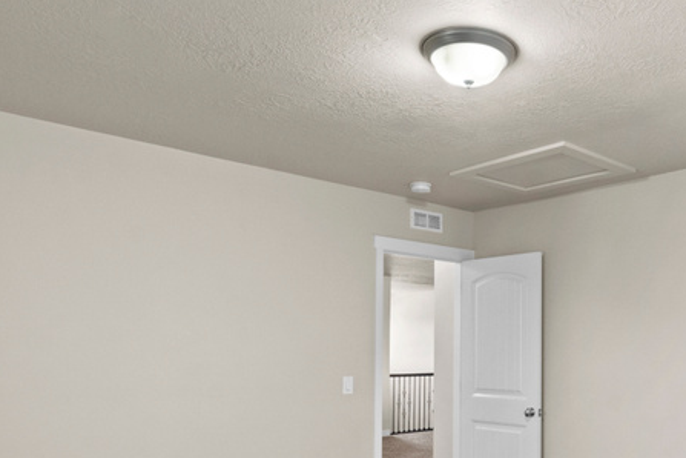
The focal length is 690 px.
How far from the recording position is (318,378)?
454 centimetres

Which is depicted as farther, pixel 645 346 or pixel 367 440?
pixel 367 440

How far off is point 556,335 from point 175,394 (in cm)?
245

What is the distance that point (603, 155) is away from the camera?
3693 mm

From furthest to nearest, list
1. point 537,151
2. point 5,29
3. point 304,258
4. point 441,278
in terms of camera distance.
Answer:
1. point 441,278
2. point 304,258
3. point 537,151
4. point 5,29

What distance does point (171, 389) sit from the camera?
4053 millimetres

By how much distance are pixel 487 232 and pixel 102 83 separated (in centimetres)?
294

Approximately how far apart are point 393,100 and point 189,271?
170 centimetres

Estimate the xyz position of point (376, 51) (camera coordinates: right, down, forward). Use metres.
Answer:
(0.15, -0.63, 2.65)

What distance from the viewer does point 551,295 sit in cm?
466

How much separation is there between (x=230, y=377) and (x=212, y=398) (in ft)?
0.53

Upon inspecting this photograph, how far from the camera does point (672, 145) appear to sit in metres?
3.42

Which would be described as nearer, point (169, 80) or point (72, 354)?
point (169, 80)

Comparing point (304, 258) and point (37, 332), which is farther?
point (304, 258)

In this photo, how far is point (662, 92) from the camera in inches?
109

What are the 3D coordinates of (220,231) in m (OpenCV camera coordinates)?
(-0.66, 0.04, 4.31)

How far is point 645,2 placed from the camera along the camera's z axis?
2.09 m

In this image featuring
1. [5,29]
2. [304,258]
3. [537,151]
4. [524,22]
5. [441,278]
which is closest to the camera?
[524,22]

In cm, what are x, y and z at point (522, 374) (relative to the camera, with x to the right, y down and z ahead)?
(127, 103, 467)

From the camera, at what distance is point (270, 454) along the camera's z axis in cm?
429

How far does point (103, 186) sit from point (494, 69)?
2357 mm

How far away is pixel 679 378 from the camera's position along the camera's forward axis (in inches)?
146

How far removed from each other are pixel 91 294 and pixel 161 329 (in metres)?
0.39
